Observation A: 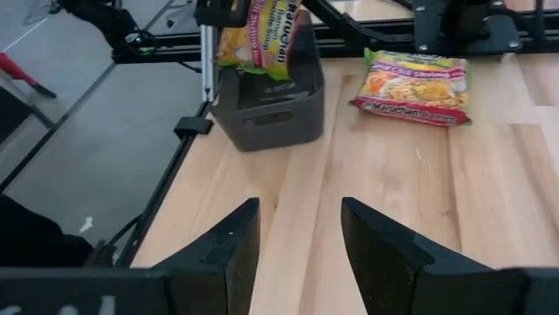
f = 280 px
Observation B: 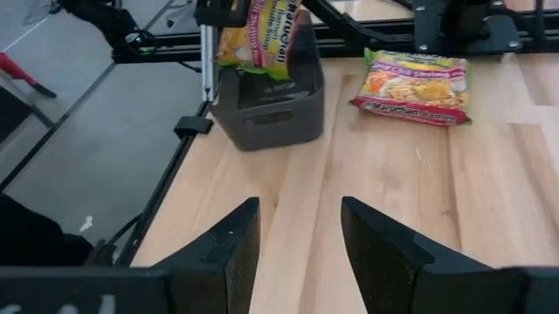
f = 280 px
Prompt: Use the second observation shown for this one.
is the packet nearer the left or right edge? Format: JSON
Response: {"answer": "right"}

